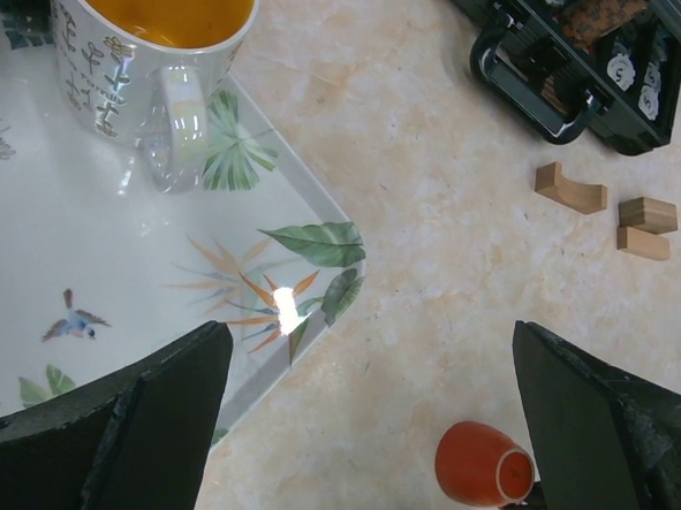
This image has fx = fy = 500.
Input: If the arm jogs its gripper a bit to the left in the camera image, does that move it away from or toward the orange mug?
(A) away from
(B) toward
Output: (A) away from
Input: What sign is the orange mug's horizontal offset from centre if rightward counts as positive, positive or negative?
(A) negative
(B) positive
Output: (B) positive
